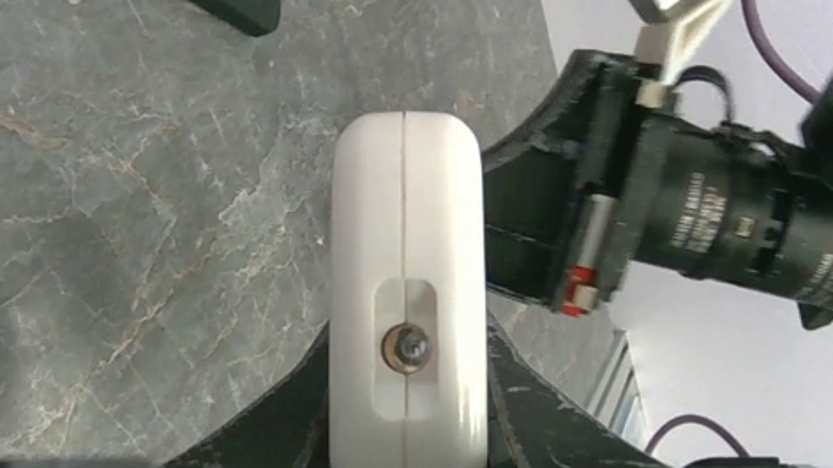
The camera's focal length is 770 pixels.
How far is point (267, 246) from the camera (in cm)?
29.1
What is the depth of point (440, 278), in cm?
7.8
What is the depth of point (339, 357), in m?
0.08
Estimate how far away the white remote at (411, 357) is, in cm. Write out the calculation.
Actual span ≈ 1.6 cm
Endpoints: (330, 357), (484, 357)
Apparent span = 484 − 330 = 154 px
Depth = focal length × actual span ÷ apparent span = 770 × 1.6 ÷ 154 = 8.0 cm
